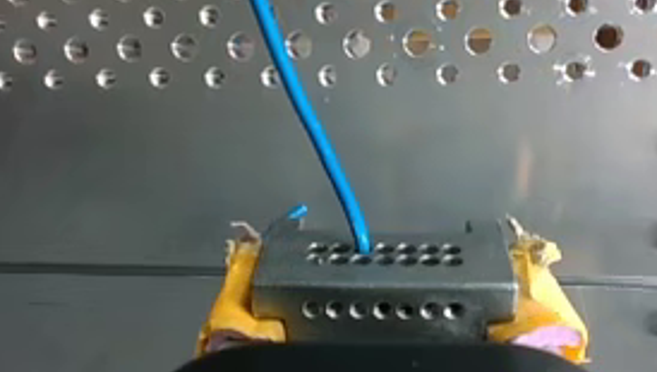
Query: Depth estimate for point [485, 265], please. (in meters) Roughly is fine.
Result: About 0.12 m from the camera.
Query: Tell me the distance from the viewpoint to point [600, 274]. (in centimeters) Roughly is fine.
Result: Estimated at 24 cm.
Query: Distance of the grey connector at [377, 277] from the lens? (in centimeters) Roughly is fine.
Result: Looks like 12 cm.
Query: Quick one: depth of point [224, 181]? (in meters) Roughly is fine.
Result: 0.26 m.
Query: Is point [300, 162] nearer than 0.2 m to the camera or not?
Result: Nope.
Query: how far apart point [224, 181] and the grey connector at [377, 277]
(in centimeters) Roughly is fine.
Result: 15 cm
